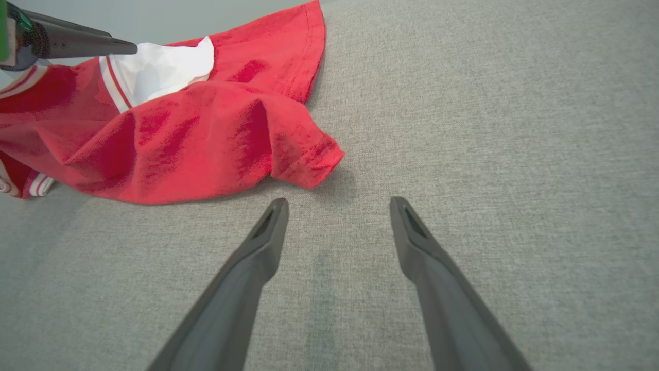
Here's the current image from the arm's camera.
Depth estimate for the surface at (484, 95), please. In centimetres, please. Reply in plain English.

The depth of the surface at (484, 95) is 16 centimetres.

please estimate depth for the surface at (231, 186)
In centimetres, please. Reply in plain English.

The range from the camera to the surface at (231, 186) is 16 centimetres.

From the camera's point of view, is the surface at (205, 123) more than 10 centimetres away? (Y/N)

Y

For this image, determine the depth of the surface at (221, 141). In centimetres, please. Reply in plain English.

The estimated depth of the surface at (221, 141) from the camera is 15 centimetres.

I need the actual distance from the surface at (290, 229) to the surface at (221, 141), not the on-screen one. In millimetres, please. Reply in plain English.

The surface at (290, 229) and the surface at (221, 141) sit about 65 millimetres from each other.

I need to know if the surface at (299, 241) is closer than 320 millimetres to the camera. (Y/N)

Y

